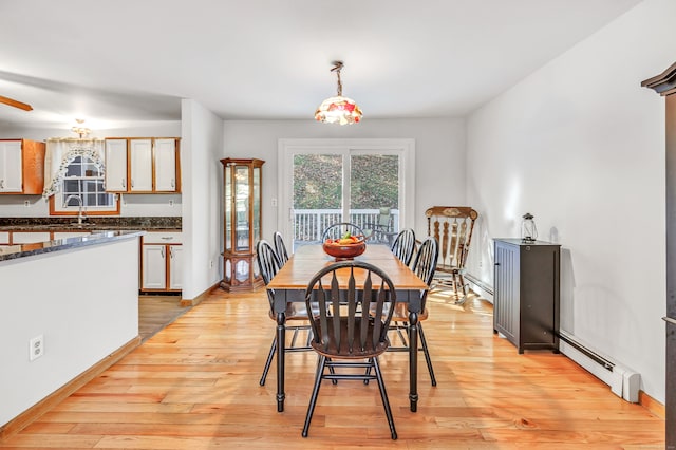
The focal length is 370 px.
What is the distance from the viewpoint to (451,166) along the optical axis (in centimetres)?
532

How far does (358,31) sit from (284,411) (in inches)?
98.4

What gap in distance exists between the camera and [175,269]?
4707 millimetres

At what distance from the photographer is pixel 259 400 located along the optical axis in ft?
7.26

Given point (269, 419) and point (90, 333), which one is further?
point (90, 333)

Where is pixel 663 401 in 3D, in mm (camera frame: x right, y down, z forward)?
(1774, 963, 2020)

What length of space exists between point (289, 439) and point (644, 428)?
1847mm

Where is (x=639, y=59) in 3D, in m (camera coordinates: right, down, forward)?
(1.79, -0.98, 2.20)

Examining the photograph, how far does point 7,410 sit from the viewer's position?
73.0 inches

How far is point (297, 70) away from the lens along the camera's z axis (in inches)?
132

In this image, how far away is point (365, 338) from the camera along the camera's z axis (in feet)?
6.13

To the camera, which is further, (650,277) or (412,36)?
(412,36)

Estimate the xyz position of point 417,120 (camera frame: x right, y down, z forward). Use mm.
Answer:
(1139, -1486, 5301)

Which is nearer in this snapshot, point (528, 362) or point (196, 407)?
point (196, 407)

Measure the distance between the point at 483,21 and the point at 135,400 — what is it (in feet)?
10.7

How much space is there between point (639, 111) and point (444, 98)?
2.34 meters

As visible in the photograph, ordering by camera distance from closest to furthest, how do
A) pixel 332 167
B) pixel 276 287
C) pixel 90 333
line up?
pixel 276 287 < pixel 90 333 < pixel 332 167

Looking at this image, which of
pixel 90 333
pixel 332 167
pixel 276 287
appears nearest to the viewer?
pixel 276 287

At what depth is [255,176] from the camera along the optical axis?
511 centimetres

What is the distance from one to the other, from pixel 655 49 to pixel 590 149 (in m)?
0.71

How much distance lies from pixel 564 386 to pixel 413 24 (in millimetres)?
2588

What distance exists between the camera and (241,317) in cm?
382

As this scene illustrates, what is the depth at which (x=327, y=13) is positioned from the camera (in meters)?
2.35
